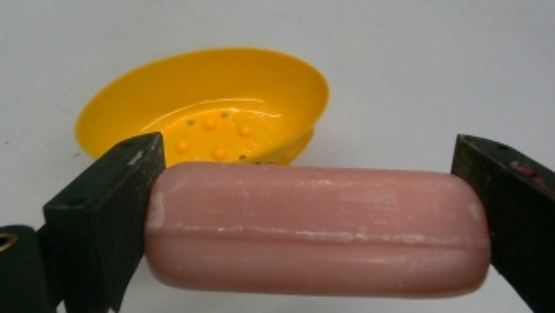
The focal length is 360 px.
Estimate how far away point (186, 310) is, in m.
0.175
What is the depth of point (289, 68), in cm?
20.7
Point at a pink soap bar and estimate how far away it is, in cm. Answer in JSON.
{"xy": [277, 229], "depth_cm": 7.2}
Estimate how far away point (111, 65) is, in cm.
26.4
